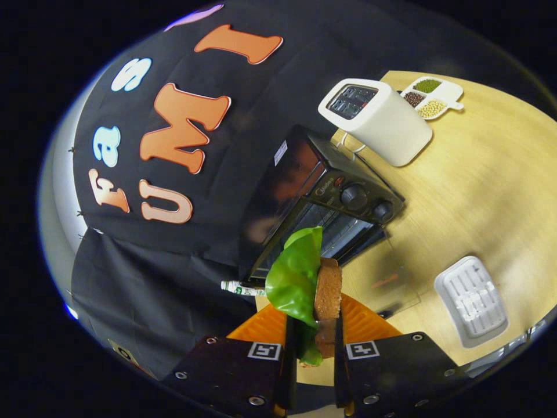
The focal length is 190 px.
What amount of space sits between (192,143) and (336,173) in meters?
0.597

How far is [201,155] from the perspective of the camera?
0.645 meters

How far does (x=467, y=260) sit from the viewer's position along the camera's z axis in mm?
156

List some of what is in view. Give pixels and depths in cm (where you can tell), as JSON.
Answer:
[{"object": "white ridged tray", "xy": [471, 302]}, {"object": "food", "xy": [312, 284]}, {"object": "white toaster", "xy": [382, 122], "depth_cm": 22.5}, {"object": "oven", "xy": [324, 197], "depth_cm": 22.6}, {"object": "small white dish", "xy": [436, 94]}, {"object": "pale wooden table", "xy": [492, 186]}]

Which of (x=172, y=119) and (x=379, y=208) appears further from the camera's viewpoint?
(x=172, y=119)

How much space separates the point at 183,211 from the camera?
84.4 cm

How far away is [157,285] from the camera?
2.835 ft

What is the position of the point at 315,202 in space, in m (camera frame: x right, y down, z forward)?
(0.046, -0.009, 0.231)

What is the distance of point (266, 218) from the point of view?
317 mm

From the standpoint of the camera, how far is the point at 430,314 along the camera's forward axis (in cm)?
17.3

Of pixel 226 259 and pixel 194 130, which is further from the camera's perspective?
pixel 226 259

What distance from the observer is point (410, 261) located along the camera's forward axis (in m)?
0.246

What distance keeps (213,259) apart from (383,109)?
1174 millimetres

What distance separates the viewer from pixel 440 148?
0.783ft

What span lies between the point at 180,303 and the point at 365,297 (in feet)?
3.302

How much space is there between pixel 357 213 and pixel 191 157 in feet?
2.084

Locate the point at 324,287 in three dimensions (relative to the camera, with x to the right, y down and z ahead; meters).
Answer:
(0.026, 0.054, 0.102)

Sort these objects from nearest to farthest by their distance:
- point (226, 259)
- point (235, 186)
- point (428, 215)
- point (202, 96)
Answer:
point (428, 215) → point (202, 96) → point (235, 186) → point (226, 259)
